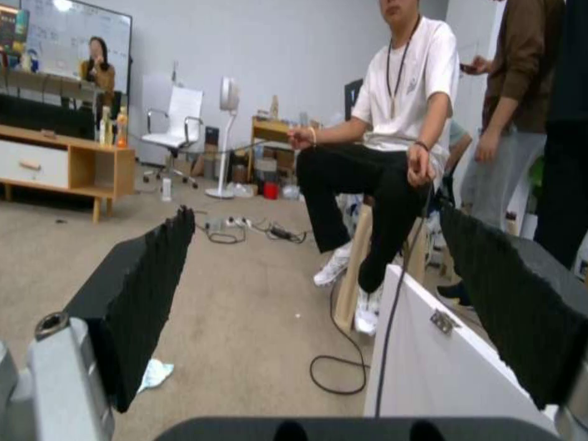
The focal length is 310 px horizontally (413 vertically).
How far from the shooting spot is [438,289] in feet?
6.343

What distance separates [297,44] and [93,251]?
4.200 metres

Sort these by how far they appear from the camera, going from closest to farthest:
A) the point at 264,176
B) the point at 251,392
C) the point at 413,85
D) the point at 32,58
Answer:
the point at 251,392 < the point at 413,85 < the point at 32,58 < the point at 264,176

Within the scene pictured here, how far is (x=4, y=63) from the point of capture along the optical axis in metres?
3.000

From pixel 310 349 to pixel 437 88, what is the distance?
34.52 inches

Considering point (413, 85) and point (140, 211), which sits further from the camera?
point (140, 211)

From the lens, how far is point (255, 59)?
4.952 m

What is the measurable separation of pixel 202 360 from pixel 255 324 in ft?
0.956

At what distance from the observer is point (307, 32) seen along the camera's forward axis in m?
4.960

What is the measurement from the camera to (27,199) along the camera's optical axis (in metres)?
2.218

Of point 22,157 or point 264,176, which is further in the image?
point 264,176

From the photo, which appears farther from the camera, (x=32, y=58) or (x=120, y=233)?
(x=32, y=58)

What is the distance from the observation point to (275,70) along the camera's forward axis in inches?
196.34

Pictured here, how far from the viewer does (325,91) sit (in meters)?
5.076

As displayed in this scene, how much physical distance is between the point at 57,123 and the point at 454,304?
2807 millimetres

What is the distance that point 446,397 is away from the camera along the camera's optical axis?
0.456 metres

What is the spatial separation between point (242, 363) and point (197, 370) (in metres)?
0.151

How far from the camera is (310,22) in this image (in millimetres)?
4948

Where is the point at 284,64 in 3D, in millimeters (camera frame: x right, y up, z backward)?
(-144, 1932, -4986)

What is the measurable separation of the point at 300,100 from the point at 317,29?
89.3 centimetres

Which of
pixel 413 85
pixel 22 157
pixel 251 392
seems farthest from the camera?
pixel 22 157

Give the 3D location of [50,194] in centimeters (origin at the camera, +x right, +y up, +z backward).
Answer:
(-189.2, 14.9, -234.9)

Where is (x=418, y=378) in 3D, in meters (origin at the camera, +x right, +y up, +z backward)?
(0.216, -0.204, -0.521)
